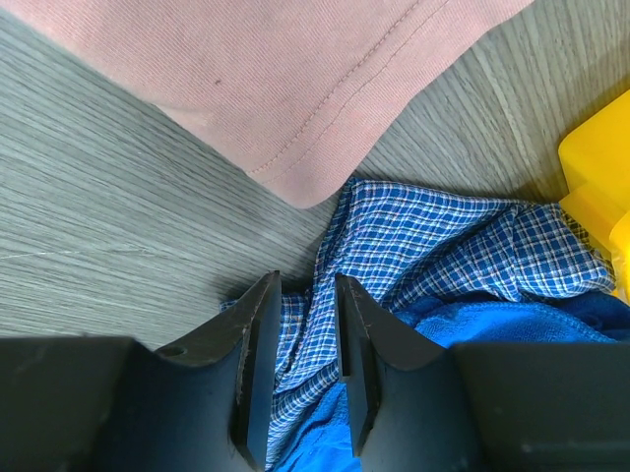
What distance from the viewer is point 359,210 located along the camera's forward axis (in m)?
0.154

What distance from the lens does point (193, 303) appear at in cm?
18.1

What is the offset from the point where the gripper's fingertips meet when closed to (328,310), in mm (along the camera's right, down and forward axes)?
(9, 18, 38)

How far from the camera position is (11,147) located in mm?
104

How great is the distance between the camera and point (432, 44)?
0.120 meters

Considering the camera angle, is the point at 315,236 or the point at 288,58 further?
the point at 315,236

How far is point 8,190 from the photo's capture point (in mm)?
113

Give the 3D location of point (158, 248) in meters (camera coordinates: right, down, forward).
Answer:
(-0.061, 0.005, 0.149)

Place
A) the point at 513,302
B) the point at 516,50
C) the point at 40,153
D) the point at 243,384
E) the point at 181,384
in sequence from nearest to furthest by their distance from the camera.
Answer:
the point at 181,384
the point at 243,384
the point at 40,153
the point at 516,50
the point at 513,302

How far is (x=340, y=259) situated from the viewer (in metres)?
0.168

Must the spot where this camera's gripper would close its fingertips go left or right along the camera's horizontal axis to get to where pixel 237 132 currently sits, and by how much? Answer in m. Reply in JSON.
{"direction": "left", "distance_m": 0.021}

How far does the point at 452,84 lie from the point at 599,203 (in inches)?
3.85

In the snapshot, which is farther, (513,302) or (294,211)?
(513,302)

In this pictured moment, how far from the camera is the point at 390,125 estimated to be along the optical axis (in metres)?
0.143

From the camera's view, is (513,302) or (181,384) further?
(513,302)

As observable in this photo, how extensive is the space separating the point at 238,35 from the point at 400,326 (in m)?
0.084

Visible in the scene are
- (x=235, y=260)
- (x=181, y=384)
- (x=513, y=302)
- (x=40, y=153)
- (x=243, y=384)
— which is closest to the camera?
(x=181, y=384)

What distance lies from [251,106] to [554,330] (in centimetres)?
19.3

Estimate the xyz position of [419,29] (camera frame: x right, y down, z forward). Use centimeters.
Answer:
(3.1, -6.3, 11.6)

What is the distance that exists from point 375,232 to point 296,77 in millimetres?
79

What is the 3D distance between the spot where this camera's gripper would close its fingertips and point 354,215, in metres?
0.032

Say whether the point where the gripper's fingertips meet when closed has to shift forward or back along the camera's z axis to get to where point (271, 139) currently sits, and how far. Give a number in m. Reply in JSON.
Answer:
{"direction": "back", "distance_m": 0.029}

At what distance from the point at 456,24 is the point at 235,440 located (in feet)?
0.415

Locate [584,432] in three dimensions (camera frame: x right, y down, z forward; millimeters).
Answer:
(21, 15, 30)

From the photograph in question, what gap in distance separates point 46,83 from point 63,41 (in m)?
0.015

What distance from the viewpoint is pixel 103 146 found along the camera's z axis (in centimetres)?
11.3

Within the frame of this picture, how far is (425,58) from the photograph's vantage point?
4.82 inches
